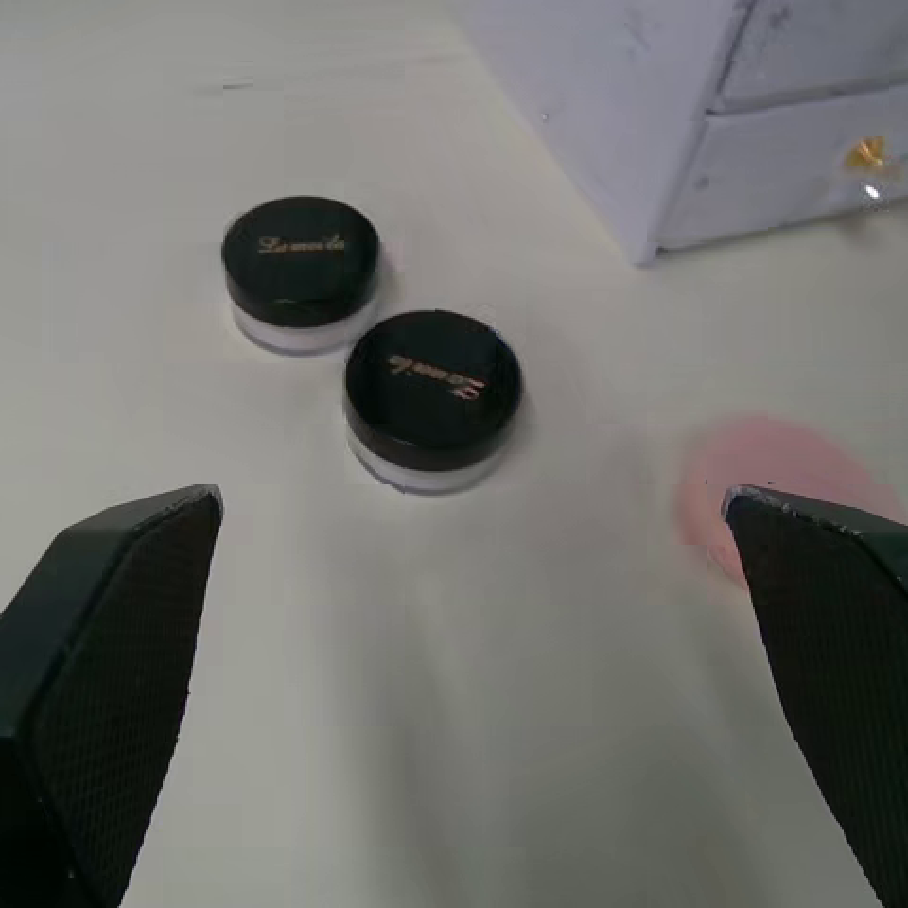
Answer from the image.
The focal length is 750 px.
Input: the depth at the drawer located at (768, 169)? Use centimetres. Return JSON.
Output: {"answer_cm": 26.8}
Input: For a 10 cm opening, is the compact located at (432, 377) narrow enough? Return JSON.
Output: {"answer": true}
